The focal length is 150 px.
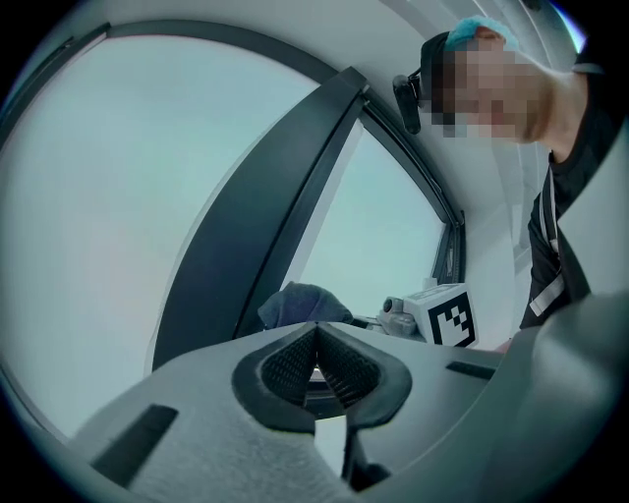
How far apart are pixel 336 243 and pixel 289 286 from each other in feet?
0.969

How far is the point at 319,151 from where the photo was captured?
0.208 meters

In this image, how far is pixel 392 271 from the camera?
53.9 centimetres

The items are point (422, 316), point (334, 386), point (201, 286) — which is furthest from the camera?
point (201, 286)

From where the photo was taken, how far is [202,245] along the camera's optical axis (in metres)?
0.127

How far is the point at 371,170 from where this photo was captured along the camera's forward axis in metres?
0.469

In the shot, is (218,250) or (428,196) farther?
(428,196)

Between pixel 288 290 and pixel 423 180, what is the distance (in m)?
0.708

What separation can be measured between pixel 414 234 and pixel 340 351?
0.674 meters

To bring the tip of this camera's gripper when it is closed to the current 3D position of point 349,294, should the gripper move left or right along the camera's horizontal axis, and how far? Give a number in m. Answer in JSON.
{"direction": "right", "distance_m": 0.107}

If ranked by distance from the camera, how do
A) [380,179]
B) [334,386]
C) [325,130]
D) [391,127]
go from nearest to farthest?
[334,386] → [325,130] → [391,127] → [380,179]

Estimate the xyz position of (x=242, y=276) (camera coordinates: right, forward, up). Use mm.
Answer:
(-75, 146, -28)

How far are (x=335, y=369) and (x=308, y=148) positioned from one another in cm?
25.7

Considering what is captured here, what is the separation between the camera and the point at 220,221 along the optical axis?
0.137 meters

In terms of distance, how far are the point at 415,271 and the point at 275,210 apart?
0.685 metres

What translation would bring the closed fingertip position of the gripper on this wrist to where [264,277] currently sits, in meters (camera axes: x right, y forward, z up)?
(-0.069, 0.067, 0.020)

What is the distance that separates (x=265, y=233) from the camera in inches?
6.37

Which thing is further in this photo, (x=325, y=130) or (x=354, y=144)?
(x=354, y=144)

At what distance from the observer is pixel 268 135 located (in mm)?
165

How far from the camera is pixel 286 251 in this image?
7.64 inches

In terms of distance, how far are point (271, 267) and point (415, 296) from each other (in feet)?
0.568

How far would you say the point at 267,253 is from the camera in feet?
0.538

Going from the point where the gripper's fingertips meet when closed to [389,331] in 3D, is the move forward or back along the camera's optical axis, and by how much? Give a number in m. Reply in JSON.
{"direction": "forward", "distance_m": 0.026}

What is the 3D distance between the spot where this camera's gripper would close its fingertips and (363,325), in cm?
8.4

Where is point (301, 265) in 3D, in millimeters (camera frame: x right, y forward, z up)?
(-34, 389, -41)

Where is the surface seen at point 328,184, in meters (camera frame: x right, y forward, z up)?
(0.043, 0.405, 0.191)

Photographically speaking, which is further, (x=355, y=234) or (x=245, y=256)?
(x=355, y=234)
